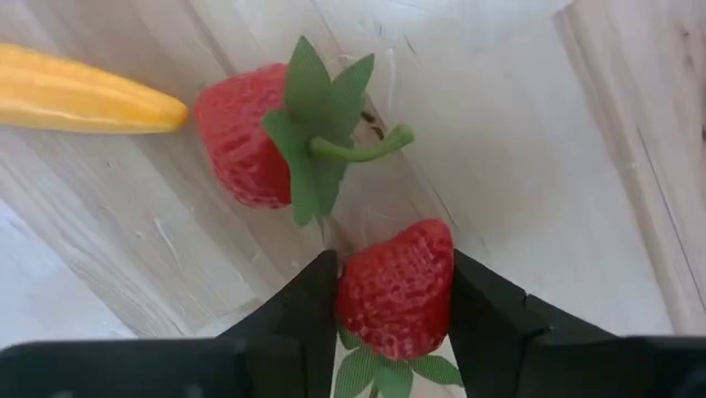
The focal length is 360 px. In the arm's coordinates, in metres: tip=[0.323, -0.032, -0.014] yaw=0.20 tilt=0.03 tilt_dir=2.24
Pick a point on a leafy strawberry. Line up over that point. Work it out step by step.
Leafy strawberry: at (256, 136)
Where the gripper would land: (388, 261)
Offset right in the image ≈ -0.030 m
Offset up in the image ≈ 0.041 m
Image right, in the arm's axes = (cos(yaw), sin(yaw)) = (cos(0.20), sin(0.20)) = (0.980, 0.199)
Image up, in the arm's axes = (-sin(yaw), cos(yaw)) = (-0.199, 0.980)
Move = offset right · image right + offset up · image up = -0.030 · (0.980, 0.199) + 0.041 · (-0.199, 0.980) = (-0.038, 0.034) m
Target = tip + move = (0.323, -0.032) + (-0.038, 0.034) = (0.285, 0.002) m
Length of the move = √((-0.038)² + 0.034²) = 0.051 m
Lined up before moving (within 0.02 m)? 0.051 ≥ 0.02, so no
